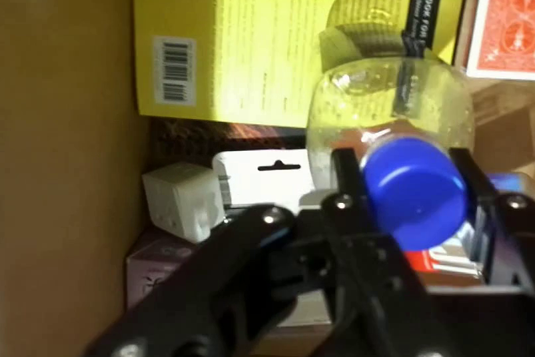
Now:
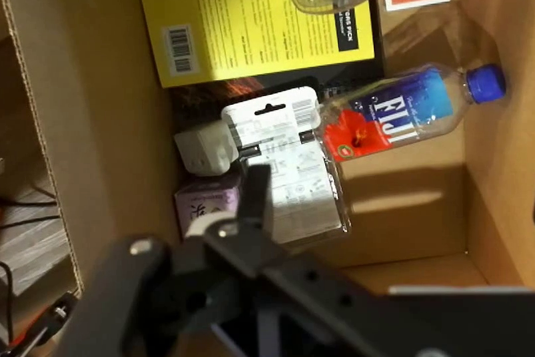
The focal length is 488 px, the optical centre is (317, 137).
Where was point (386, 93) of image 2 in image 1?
hidden
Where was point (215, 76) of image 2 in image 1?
[215, 115]
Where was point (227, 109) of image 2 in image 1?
[222, 156]
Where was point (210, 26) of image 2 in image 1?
[224, 49]
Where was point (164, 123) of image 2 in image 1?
[134, 156]
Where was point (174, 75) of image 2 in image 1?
[159, 103]
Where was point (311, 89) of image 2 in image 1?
hidden
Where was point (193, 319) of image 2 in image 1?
on the gripper
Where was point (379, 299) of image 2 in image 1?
on the gripper
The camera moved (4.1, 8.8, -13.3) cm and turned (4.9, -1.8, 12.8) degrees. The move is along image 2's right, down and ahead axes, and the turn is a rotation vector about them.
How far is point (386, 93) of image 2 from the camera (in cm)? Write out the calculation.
Match in image 1: hidden, so can't triangulate
Depth ~ 42.3 cm
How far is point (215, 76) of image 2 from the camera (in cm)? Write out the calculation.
Match in image 1: (215, 115)
Lens distortion: small
Without the rotation = (215, 115) rotated by (-4.9, 1.8, -12.8) degrees = (233, 178)
Shift in y = 178 - 76 = 102 px
Pixels from centre = 178 - 137 = 41 px
Depth = (focal length * move down - pixels from centre * move ahead) / shift = (488 * 8.8 - 41 * (-13.3)) / 102 = (4294.4 - (-545.3)) / 102 = 4839.7 / 102 = 47.4 cm
